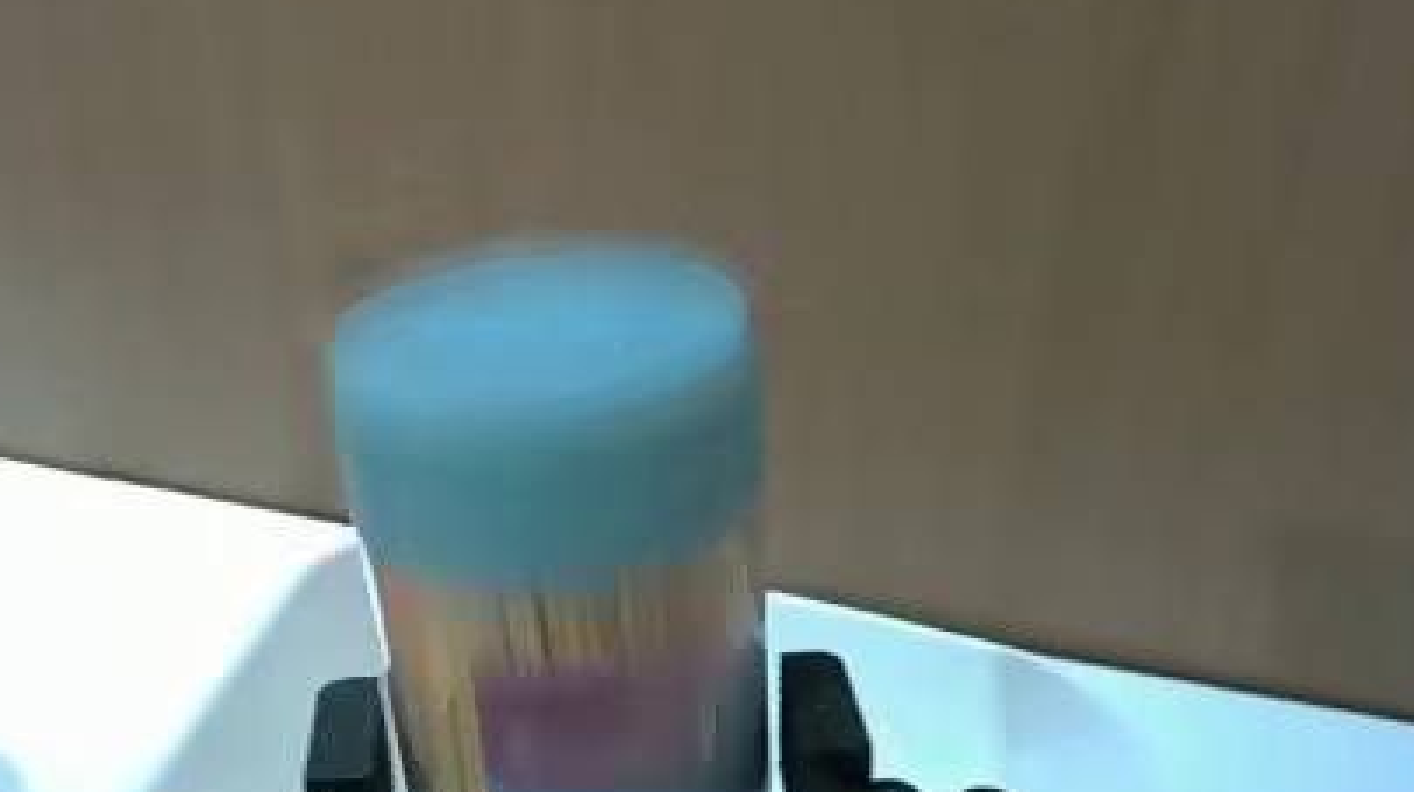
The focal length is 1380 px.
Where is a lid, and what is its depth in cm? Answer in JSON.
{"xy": [546, 409], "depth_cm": 12.5}
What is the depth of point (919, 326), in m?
0.416
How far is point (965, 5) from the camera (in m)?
0.363
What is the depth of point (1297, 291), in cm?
37.8
